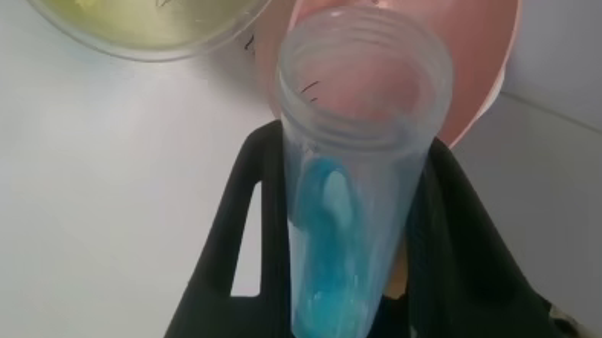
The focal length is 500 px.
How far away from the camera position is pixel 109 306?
29.9 centimetres

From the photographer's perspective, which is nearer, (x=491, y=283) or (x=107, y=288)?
(x=491, y=283)

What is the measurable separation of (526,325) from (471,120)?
228 millimetres

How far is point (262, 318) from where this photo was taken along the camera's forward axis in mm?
78

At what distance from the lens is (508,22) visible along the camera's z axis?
272mm

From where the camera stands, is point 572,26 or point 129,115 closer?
point 129,115

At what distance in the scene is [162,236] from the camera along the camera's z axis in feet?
0.976

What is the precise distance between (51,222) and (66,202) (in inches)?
0.51

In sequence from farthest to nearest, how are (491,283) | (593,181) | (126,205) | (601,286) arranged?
(601,286)
(593,181)
(126,205)
(491,283)

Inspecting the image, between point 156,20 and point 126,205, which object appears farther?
point 126,205

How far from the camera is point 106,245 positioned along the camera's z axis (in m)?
0.278

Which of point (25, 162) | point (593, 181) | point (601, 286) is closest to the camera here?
point (25, 162)

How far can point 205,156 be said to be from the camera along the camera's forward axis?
0.944 ft

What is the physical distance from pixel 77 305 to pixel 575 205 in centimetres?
42.8

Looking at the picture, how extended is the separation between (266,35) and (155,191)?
0.111 metres

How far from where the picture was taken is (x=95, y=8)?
0.219 m

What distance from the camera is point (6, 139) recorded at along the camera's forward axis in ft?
0.735

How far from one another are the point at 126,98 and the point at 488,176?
1.416 feet

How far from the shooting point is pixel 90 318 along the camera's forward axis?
0.296 meters

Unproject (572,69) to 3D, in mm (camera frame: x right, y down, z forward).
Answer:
(197, -72, 357)

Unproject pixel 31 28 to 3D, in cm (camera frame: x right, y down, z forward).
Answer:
(-11.4, -6.0, 20.9)

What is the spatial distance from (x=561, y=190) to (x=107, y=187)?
0.404m

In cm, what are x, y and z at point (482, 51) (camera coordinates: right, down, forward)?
(10.5, -6.8, 28.5)
